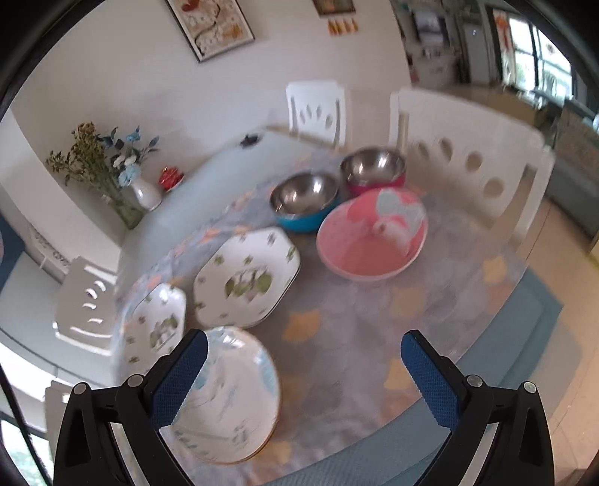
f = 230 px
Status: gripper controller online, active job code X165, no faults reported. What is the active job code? X165
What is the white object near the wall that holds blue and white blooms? It is a vase with flowers in it.
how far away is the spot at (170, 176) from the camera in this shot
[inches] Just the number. 30.3
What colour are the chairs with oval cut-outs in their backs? White
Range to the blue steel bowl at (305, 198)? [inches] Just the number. 15.7
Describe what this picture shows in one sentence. A gripper's two jaws reach over a dining table set with patterned plates and several bowls, with white chairs around it and flowers by the wall.
